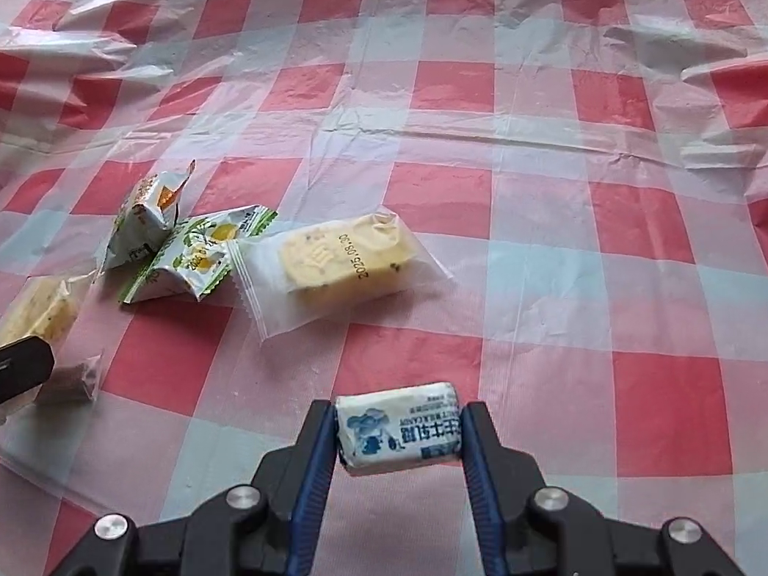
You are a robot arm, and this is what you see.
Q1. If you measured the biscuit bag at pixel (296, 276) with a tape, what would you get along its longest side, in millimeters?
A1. roughly 75 mm

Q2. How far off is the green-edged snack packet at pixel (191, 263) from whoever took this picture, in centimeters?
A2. roughly 18.5 cm

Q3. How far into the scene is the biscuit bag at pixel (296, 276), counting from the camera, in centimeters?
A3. roughly 17.5 cm

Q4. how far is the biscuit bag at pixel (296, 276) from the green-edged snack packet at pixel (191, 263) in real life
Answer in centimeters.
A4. roughly 5.4 cm

